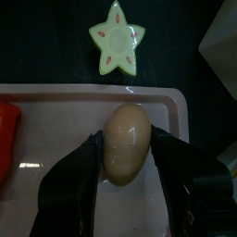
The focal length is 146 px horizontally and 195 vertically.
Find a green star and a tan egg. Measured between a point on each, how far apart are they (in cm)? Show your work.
Green star: at (117, 37), depth ~ 11.9 cm
Tan egg: at (127, 142), depth ~ 11.7 cm
Difference in the image plane ~ 6.4 cm
Depth difference = 11.9 - 11.7 = 0.2 cm
Distance = sqrt(difference in the image plane**2 + depth difference**2) = sqrt(6.4**2 + 0.2**2) = 6.4 cm
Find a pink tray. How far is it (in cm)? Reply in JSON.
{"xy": [55, 111], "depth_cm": 13.6}
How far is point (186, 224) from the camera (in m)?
0.082
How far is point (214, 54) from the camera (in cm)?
15.2
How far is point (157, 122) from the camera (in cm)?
15.9
